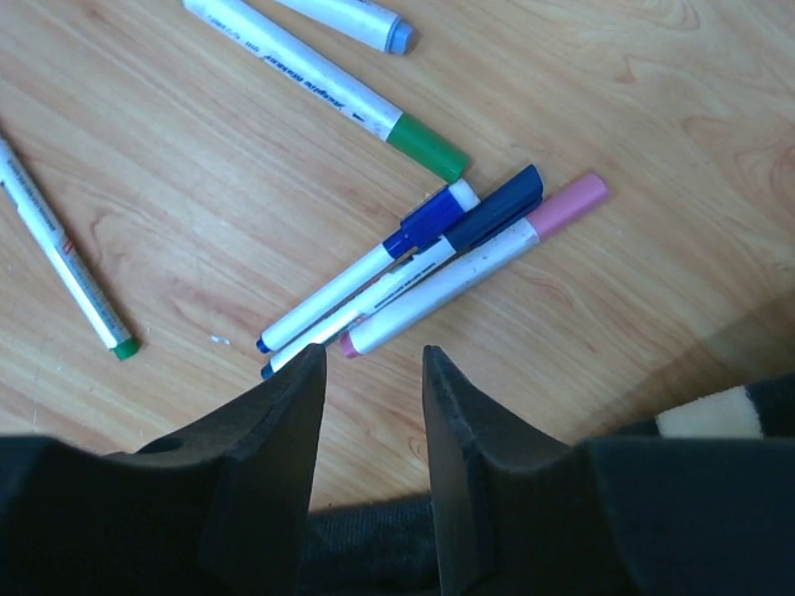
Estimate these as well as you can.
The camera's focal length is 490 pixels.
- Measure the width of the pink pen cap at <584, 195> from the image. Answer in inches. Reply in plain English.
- Roughly 0.5 in.
